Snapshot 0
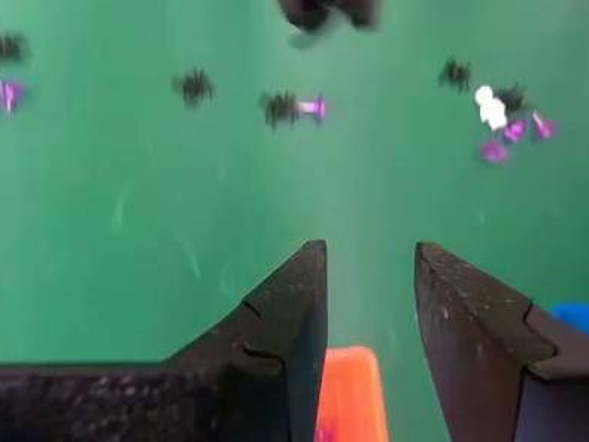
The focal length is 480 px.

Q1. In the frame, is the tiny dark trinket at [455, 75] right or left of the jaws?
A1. right

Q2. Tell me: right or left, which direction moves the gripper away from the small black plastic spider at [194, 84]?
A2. right

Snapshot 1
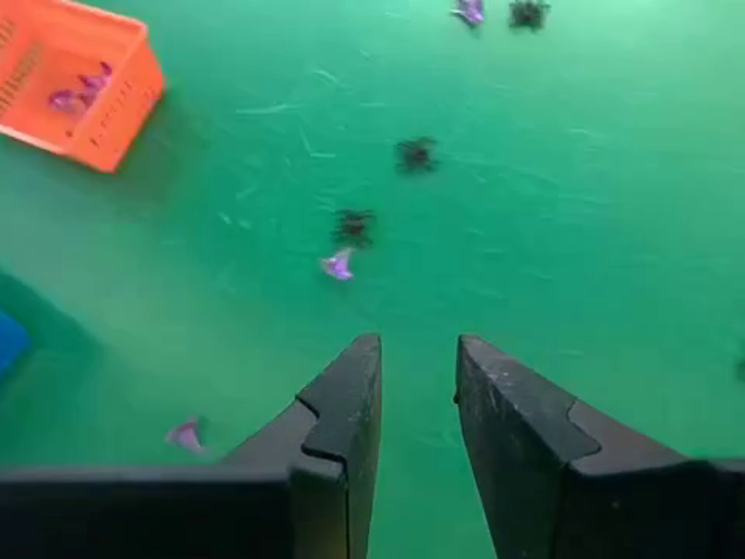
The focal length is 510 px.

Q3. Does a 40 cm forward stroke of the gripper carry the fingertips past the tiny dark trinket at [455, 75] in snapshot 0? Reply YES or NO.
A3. YES

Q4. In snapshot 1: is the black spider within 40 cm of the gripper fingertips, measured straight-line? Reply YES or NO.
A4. YES

